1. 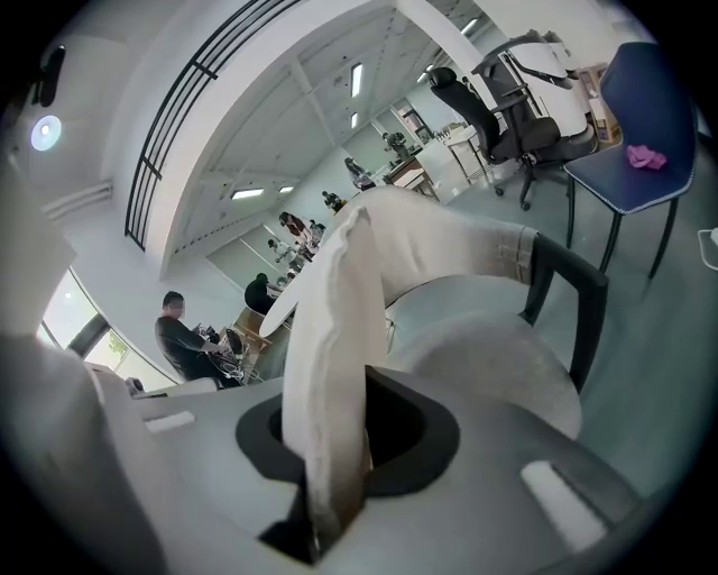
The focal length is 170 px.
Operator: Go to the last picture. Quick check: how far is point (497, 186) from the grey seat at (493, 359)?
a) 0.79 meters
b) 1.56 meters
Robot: b
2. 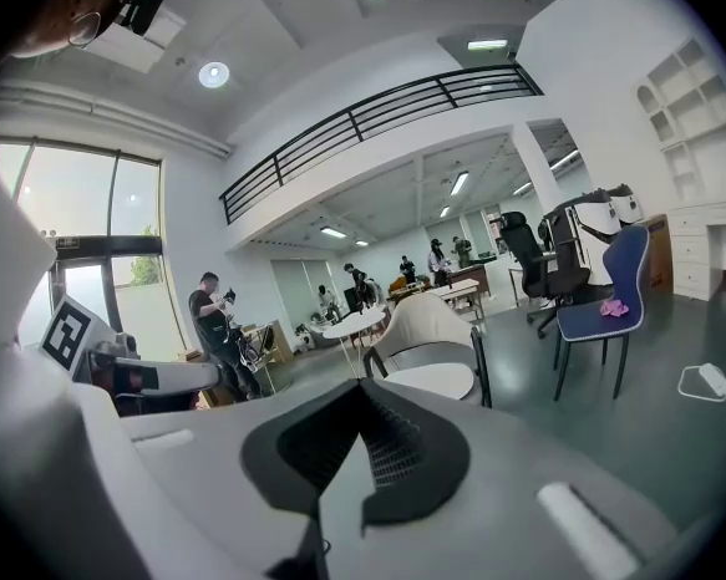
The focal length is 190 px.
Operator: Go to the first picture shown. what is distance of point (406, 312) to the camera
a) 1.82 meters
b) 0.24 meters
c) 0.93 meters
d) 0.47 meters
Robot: d
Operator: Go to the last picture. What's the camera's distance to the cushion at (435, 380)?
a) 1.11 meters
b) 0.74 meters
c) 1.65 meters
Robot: b
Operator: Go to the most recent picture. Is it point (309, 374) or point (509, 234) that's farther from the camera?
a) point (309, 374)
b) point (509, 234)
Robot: a
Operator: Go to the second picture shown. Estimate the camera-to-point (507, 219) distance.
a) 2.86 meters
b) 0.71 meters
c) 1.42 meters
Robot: c
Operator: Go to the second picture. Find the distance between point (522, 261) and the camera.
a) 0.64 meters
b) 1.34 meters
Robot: b
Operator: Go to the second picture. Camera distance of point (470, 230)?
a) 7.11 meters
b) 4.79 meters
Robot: b
